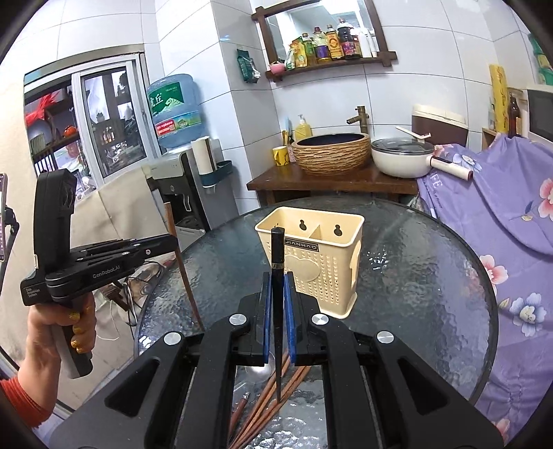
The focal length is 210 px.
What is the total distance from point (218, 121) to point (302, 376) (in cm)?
112.8

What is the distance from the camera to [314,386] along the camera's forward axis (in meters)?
0.22

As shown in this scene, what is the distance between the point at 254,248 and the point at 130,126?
1110mm

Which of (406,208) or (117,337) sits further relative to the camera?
(117,337)

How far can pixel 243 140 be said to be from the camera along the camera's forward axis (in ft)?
3.33

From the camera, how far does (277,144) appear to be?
128.7 cm

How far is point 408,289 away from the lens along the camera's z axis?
0.32 meters

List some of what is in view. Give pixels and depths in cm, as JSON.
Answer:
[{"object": "black chopstick", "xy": [277, 255], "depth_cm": 11.4}]

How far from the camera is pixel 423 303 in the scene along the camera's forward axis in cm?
28.1

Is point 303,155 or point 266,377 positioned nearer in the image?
point 266,377

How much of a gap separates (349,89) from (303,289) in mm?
1128

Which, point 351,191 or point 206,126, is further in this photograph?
point 206,126

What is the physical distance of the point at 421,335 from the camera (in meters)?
0.23

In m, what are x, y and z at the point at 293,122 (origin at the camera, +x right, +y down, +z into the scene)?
(0.113, -0.634, 1.233)

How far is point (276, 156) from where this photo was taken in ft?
3.94

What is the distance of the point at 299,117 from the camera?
3.932 ft

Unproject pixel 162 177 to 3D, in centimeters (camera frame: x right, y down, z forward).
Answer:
(-59.9, -24.1, 99.9)

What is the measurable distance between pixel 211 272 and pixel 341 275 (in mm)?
341
